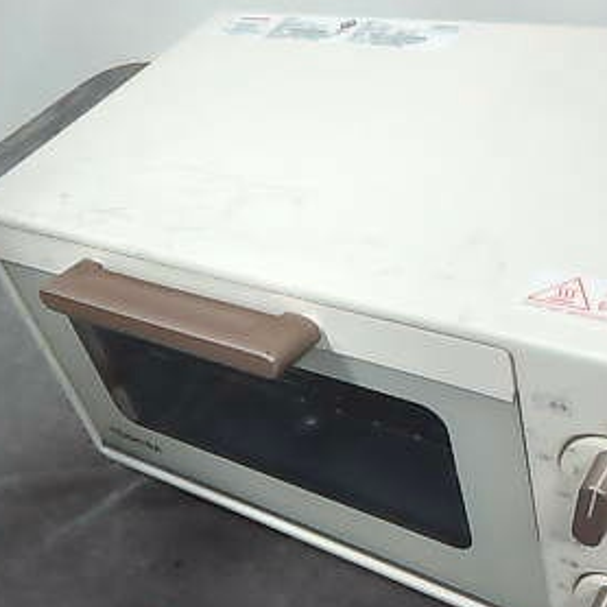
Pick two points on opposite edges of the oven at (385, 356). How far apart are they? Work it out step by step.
True size ~ 26.9 cm
Opposite edges: (306, 542), (528, 26)
Size in pixels = sqrt((528 - 306)**2 + (542 - 26)**2) = 562 px
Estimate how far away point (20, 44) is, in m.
1.15
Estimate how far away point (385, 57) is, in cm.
47.2
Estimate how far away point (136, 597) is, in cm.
53.9
